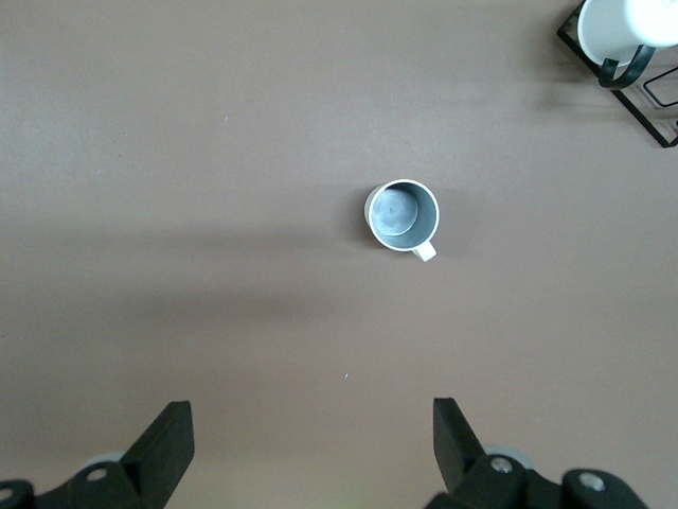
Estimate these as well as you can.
Input: find the forward offset of the white cup seen at (400, 209) from the fingertips along the approach axis
(in inches)
Output: 16
Input: Is the white cup seen at (400, 209) left or right of the gripper, and by how much? (in inches) Positive means right.
Output: 4
